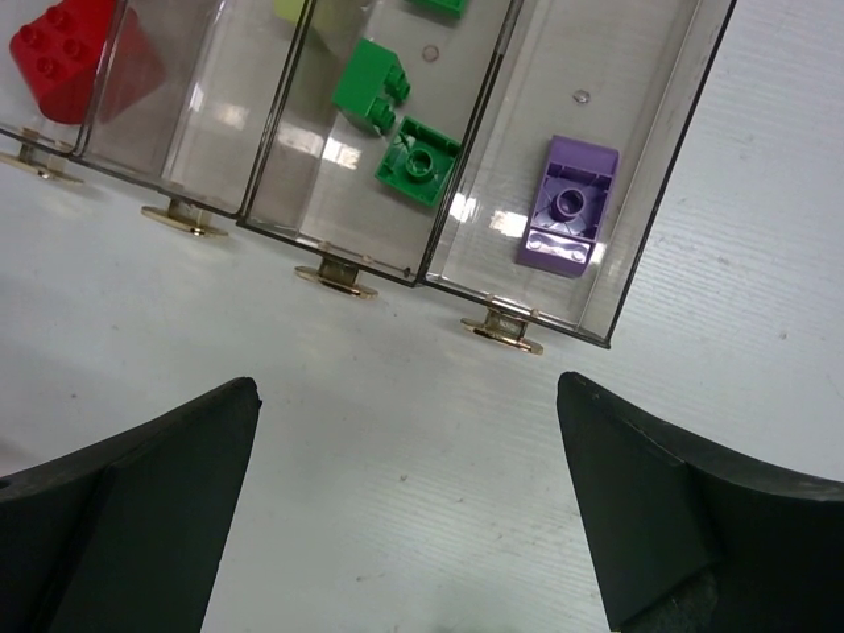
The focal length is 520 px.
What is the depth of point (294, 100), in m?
0.220
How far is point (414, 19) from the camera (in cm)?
26.1
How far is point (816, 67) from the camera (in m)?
0.242
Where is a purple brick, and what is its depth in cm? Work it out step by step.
Pixel: (575, 185)
Endpoints: (550, 271), (586, 144)
Span in pixels = sqrt((586 - 550)^2 + (271 - 144)^2) = 132 px
Actual span ≈ 6.0 cm
Distance from the camera = focal length * actual span / span in pixels = 520 * 6.0 / 132 = 23.6 cm
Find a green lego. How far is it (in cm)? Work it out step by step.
Pixel: (420, 157)
Endpoints: (404, 192), (435, 131)
Span in pixels = sqrt((435 - 404)^2 + (192 - 131)^2) = 68 px
Actual span ≈ 3.2 cm
Distance from the camera = focal length * actual span / span in pixels = 520 * 3.2 / 68 = 24.5 cm
